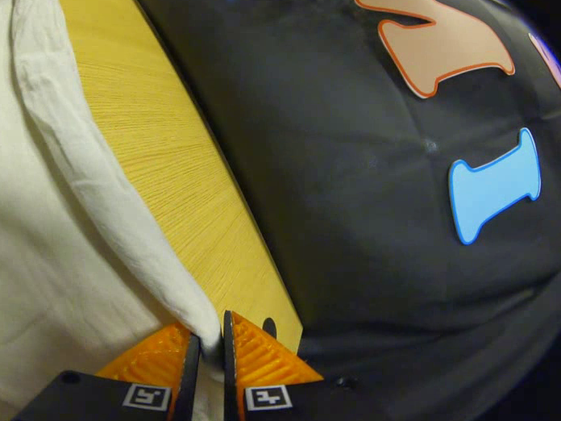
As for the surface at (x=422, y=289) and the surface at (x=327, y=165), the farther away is the surface at (x=422, y=289).
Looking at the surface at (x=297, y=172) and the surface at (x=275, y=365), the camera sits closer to the surface at (x=275, y=365).
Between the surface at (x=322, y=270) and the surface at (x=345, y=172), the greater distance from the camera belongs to the surface at (x=322, y=270).
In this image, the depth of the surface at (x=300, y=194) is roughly 43.2 centimetres.
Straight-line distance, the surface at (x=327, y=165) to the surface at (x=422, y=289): 35.9 centimetres.
